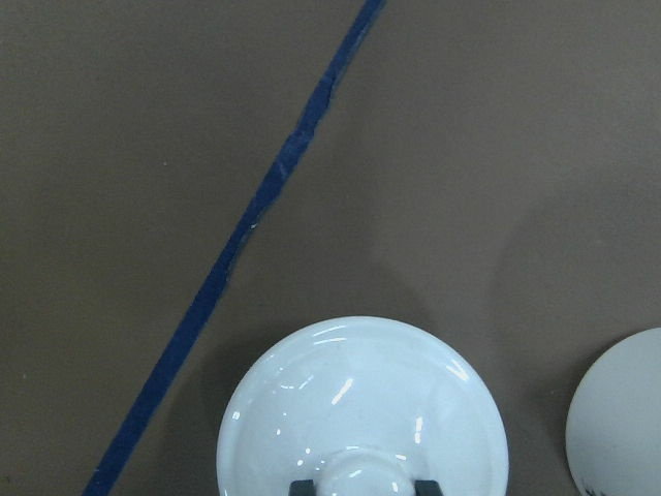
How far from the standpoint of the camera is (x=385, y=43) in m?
0.210

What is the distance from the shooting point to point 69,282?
20.8cm

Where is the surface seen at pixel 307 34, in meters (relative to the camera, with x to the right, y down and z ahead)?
(-0.010, -0.094, 0.209)

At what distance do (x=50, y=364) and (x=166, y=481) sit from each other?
0.237 feet

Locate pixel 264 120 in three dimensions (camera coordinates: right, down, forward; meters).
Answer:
(-0.029, -0.057, 0.209)

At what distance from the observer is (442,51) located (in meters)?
0.211

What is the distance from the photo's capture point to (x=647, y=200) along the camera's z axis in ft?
0.712

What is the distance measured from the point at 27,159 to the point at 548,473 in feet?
0.886

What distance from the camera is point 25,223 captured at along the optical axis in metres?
0.207

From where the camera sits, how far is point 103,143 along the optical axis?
8.15 inches

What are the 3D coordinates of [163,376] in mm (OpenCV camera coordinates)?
(-73, 55, 210)

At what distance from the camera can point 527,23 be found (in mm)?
212

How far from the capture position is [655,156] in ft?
0.710

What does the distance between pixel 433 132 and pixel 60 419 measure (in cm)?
20.6

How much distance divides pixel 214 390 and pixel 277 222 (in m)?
0.079

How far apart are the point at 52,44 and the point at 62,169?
54 millimetres

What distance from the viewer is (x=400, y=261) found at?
21.3 centimetres

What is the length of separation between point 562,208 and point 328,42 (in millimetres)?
127
